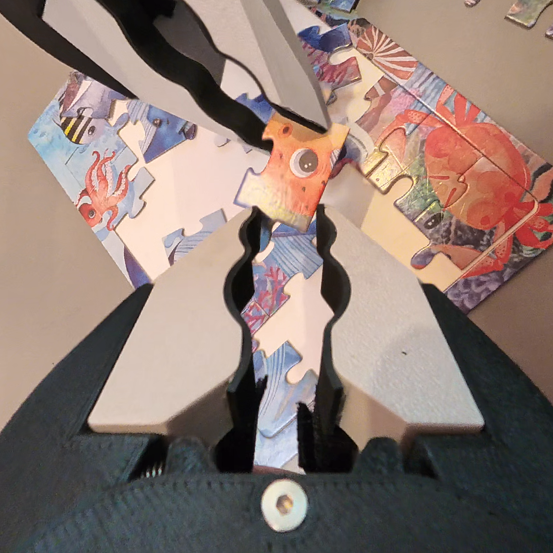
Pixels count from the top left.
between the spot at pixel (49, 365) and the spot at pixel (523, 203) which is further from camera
The spot at pixel (49, 365)

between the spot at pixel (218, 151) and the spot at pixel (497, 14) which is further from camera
The spot at pixel (218, 151)

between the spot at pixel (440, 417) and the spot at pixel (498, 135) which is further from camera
The spot at pixel (498, 135)

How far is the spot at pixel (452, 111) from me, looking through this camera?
7.0 inches

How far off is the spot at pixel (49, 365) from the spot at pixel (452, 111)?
12.1 inches

